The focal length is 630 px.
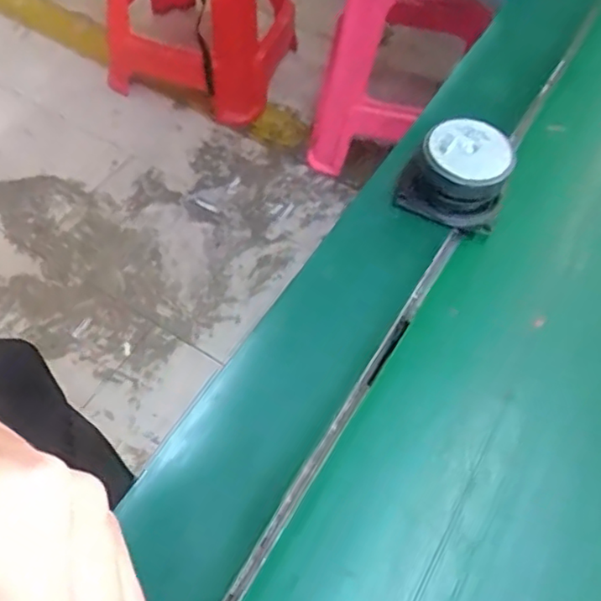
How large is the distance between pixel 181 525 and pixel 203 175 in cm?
111.6

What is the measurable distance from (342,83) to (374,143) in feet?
0.441

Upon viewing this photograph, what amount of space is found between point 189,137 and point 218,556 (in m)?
1.198

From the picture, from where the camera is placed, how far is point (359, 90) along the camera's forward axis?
119.7cm

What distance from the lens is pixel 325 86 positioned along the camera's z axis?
1.265 metres

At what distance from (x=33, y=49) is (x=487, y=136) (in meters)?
1.448

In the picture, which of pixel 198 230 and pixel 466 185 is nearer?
pixel 466 185

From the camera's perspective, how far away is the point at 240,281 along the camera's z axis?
1147 millimetres

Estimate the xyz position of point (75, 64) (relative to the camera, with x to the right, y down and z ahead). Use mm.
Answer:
(-508, -533, 1425)

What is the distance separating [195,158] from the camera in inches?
51.11

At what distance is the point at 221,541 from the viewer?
230 millimetres

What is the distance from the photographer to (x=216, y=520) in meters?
0.233

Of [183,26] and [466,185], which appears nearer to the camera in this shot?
[466,185]

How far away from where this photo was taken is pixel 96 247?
3.835 ft

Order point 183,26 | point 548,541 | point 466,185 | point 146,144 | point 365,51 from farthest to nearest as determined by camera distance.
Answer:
point 183,26, point 146,144, point 365,51, point 548,541, point 466,185

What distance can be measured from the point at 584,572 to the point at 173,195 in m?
0.966

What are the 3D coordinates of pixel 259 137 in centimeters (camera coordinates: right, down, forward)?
(-8.6, -34.7, 134.2)

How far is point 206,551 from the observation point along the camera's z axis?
22.7 centimetres

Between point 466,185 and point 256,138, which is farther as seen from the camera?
point 256,138

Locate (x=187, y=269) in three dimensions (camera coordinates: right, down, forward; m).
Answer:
(-0.208, -0.056, 1.162)

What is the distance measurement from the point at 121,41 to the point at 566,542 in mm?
1258

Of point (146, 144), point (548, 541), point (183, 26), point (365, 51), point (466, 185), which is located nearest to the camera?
point (466, 185)

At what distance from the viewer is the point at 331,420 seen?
25.9 centimetres
